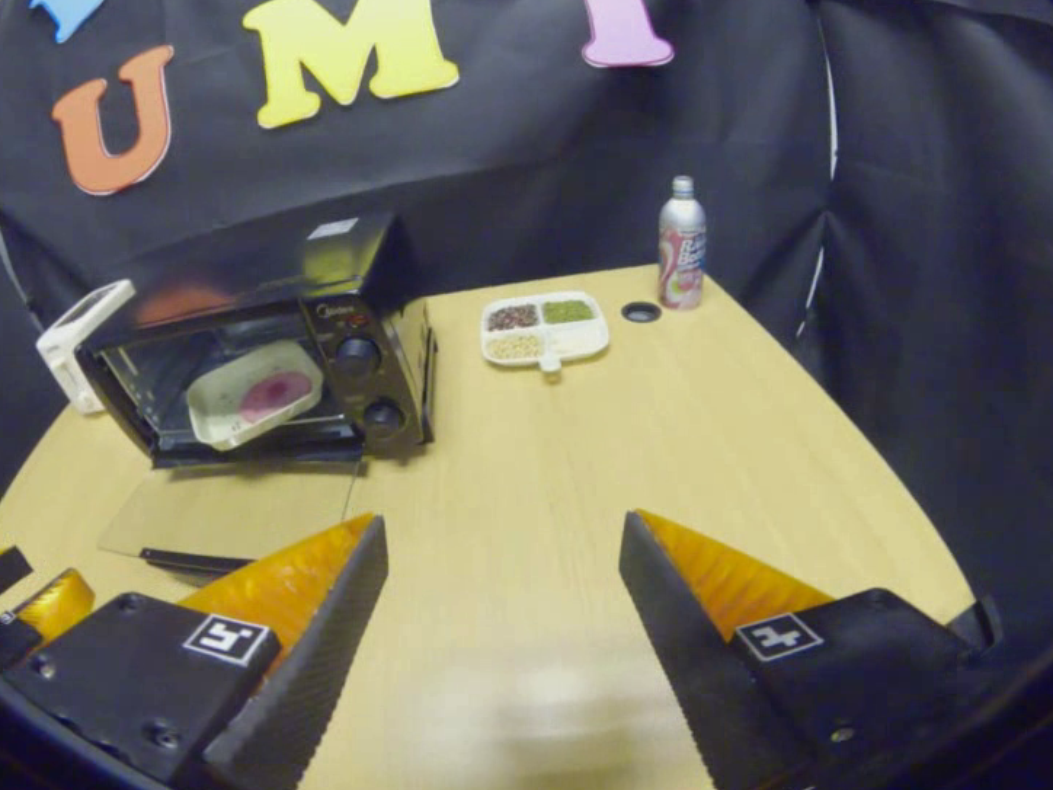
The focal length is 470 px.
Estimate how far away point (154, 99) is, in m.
0.558
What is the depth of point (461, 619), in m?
0.279
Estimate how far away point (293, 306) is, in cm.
34.4
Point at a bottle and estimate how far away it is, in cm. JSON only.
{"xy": [682, 214], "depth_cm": 55.3}
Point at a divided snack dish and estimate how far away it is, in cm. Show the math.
Pixel: (546, 328)
Opposite edges: (480, 341), (606, 325)
Span in pixels = sqrt((606 - 480)**2 + (341 - 325)**2) = 127 px
Physical span ~ 16.1 cm
Distance from the camera = focal length * physical span / span in pixels = 470 * 16.1 / 127 = 59.6 cm
